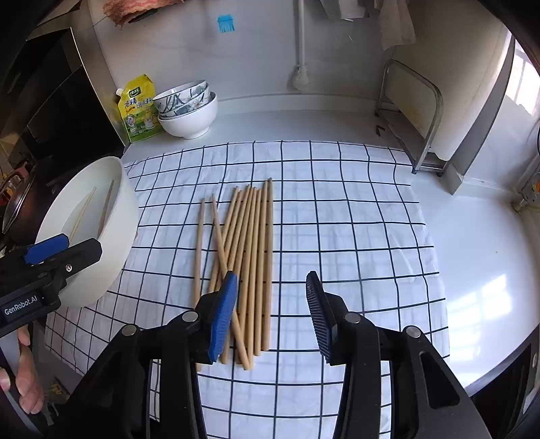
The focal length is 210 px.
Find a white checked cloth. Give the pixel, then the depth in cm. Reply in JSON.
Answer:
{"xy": [337, 209], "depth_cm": 27.6}

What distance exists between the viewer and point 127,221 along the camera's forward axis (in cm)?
24.4

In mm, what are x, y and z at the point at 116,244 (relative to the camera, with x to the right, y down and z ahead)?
(-207, 19, 221)

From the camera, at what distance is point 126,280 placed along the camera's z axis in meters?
0.243

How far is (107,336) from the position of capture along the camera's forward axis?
197 millimetres

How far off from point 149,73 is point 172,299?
1.663ft

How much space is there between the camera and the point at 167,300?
227mm

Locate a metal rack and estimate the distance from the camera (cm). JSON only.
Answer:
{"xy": [415, 111], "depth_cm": 25.8}

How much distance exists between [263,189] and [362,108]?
0.355 meters

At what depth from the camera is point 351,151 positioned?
0.298m

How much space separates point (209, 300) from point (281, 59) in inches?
18.66

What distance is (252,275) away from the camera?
0.234 metres

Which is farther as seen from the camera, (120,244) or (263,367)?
(120,244)

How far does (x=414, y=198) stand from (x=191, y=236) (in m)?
0.345

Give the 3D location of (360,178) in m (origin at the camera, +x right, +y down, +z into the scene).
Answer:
(0.144, -0.083, 0.303)

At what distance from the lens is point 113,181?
1.067 ft

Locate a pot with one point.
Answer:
(19,190)

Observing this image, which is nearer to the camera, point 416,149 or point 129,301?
point 129,301

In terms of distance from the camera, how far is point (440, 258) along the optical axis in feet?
0.721

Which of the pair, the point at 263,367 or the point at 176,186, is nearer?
the point at 263,367
